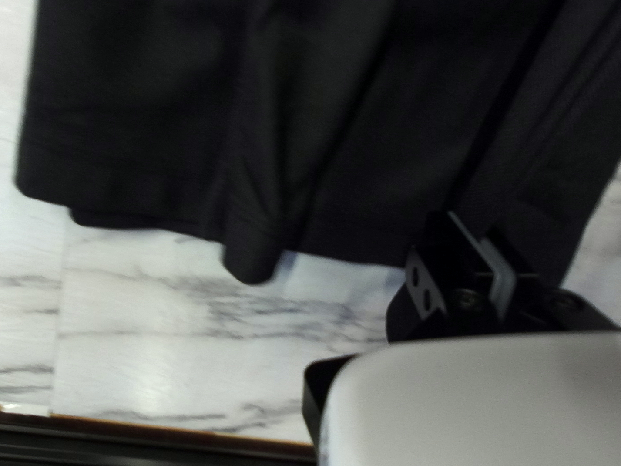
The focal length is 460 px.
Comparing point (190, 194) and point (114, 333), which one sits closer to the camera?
point (190, 194)

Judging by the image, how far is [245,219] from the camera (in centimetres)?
16.4

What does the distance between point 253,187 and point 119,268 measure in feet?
0.26

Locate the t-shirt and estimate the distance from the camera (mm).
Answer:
(167, 111), 156 mm

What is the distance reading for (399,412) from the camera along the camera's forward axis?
0.230 feet

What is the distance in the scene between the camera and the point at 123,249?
0.19 metres

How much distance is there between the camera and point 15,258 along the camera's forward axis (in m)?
0.18

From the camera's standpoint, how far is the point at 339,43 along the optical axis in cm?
15.2

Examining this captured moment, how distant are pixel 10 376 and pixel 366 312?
0.18 m

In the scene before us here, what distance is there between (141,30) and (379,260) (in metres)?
0.14

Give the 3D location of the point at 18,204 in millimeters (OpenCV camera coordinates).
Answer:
(-117, -11, 174)

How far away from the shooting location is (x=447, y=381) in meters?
0.07

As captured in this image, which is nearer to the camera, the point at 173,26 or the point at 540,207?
the point at 173,26

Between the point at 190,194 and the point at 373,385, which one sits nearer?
the point at 373,385

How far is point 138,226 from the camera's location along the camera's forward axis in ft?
0.58

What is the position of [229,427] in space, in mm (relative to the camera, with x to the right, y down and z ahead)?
(-47, 111, 259)

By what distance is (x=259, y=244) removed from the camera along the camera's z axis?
0.544 feet

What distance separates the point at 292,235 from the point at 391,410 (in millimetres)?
128
